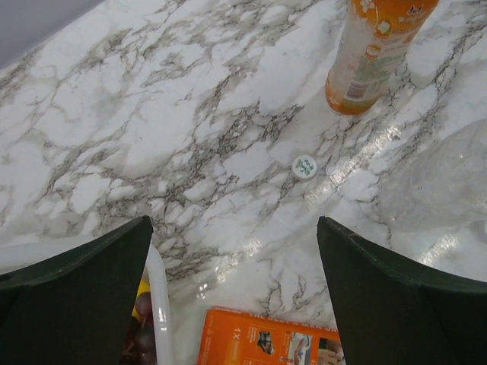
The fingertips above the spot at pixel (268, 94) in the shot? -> No.
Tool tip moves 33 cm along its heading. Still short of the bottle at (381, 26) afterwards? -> No.
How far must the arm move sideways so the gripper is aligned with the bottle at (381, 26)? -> Compared with the fingertips, the bottle at (381, 26) sits off to the side by 0.110 m to the right.
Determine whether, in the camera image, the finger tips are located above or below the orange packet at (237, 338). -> The finger tips appear above the orange packet at (237, 338) in the camera image.
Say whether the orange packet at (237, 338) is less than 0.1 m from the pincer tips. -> No.
